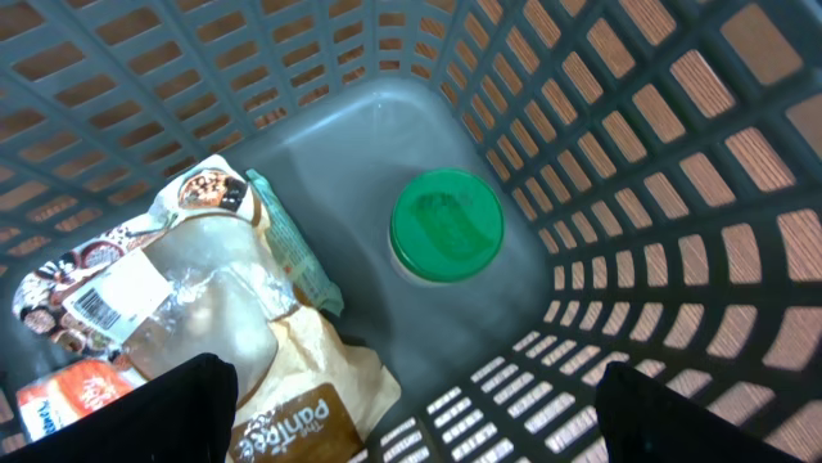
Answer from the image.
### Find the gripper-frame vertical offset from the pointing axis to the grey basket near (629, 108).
It's 4.0 cm up.

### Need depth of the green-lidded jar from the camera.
Approximately 24.1 cm.

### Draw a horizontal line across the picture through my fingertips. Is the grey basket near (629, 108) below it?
No.

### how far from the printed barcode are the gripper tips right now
Roughly 22.8 cm.

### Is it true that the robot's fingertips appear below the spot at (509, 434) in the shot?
No.

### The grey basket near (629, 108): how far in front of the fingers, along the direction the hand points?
12.1 cm ahead.

